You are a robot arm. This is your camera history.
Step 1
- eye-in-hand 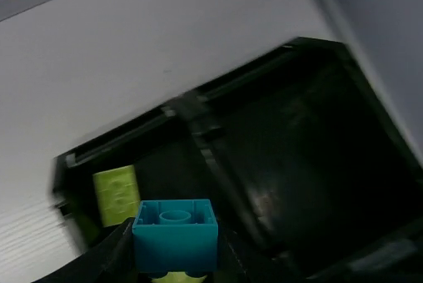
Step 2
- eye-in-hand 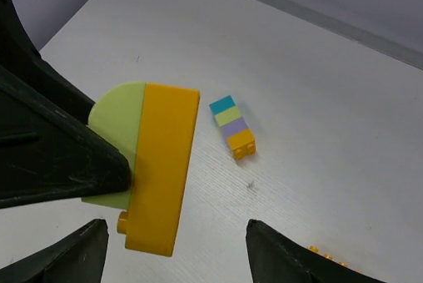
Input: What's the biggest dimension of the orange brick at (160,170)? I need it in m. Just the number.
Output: 0.061
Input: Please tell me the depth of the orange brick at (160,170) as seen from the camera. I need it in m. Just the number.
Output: 0.117
